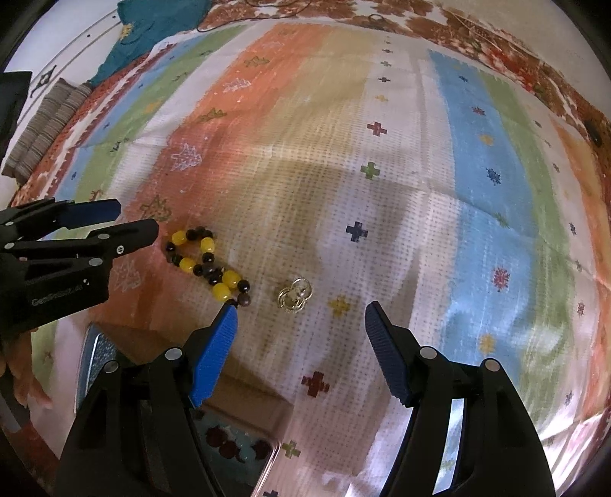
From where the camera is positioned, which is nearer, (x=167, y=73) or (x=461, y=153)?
(x=461, y=153)

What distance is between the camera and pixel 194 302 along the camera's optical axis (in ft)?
0.554

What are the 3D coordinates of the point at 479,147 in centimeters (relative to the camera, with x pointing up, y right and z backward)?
(11.9, 20.1, -19.7)

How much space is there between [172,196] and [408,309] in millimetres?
230

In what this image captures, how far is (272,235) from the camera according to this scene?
0.179 meters

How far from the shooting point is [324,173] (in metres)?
0.191

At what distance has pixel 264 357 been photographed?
0.153m

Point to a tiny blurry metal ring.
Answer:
(294,295)

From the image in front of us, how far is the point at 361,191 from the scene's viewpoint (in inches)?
7.23

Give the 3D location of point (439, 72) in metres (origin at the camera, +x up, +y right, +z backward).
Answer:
(0.289, 0.219, -0.252)

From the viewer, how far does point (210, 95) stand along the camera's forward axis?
247 millimetres

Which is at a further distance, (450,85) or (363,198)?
(450,85)

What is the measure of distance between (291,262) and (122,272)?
0.165 m

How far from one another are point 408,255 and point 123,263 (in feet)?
0.833

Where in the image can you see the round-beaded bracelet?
[208,263]

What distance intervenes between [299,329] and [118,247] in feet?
0.415

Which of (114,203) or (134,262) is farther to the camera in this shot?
(134,262)

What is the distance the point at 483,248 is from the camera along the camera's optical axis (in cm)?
16.2

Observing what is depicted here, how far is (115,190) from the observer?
208mm
